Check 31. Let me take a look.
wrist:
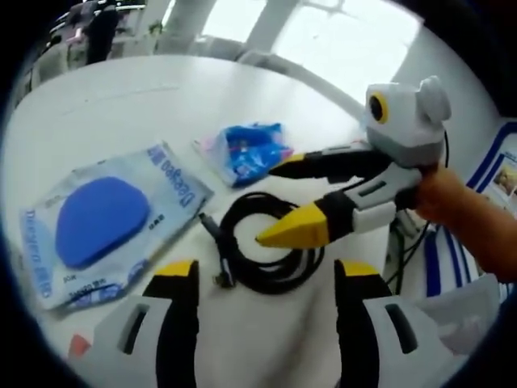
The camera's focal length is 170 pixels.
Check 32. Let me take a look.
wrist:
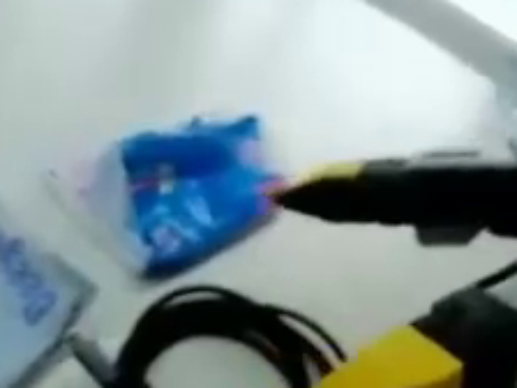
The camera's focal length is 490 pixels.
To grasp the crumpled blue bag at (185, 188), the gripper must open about 7.7 centimeters.
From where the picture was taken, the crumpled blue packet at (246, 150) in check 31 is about 22.7 centimeters away.
